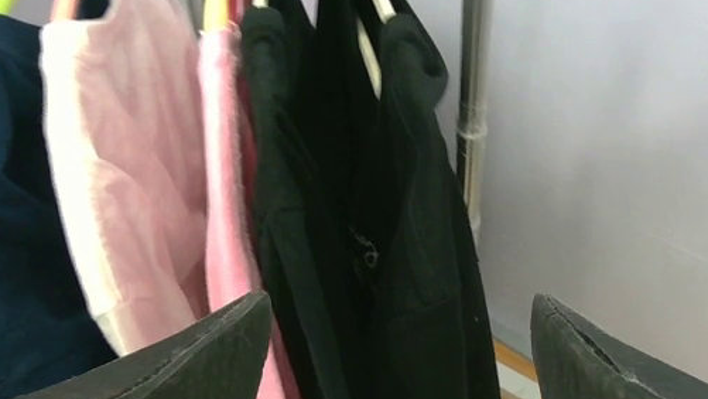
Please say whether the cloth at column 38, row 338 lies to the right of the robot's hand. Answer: No.
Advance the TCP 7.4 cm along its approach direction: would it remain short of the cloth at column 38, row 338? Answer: No.
